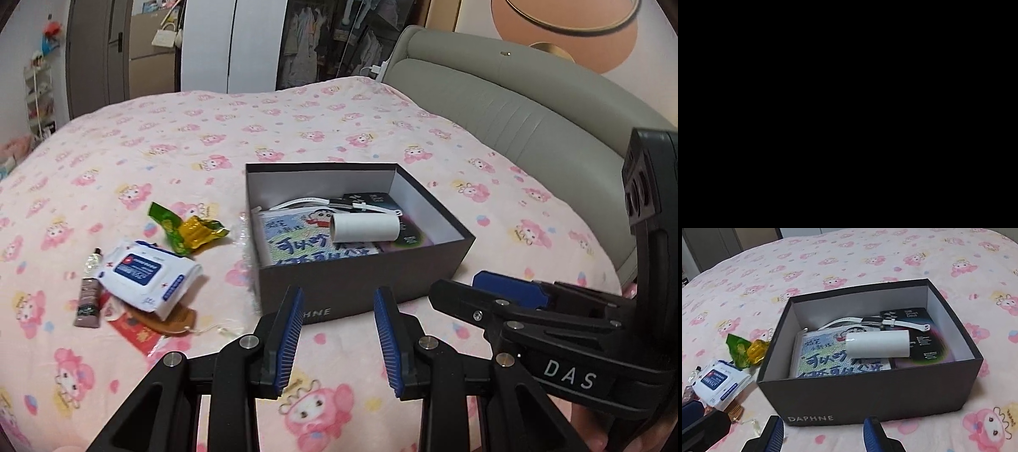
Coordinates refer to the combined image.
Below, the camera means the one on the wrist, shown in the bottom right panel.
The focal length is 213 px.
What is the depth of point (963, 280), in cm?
43.2
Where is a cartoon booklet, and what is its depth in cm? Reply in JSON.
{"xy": [836, 364], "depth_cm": 35.8}
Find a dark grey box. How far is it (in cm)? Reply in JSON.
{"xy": [870, 395], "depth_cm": 26.7}
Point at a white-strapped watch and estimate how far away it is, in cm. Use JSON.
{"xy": [881, 320], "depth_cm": 39.8}
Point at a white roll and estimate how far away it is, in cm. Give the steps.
Position in the image: (877, 345)
Opposite edges: (877, 331), (877, 358)
Size in pixels = 358 - 331 = 27 px
Physical size ~ 4.5 cm
Depth = focal length * physical size / size in pixels = 213 * 4.5 / 27 = 35.5 cm
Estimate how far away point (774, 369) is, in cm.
32.6
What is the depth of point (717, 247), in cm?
233.5
